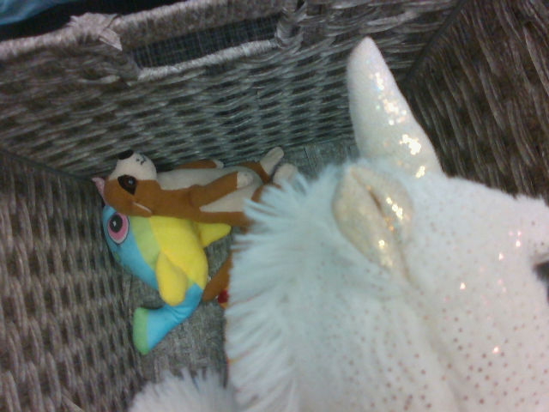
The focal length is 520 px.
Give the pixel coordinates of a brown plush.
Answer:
(202,193)

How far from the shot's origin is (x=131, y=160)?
0.383m

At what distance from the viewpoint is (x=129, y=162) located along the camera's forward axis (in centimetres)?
38.2

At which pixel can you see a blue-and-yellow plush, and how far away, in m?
(163, 250), 0.400 m

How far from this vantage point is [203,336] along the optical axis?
0.467 m

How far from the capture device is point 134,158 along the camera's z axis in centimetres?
38.3
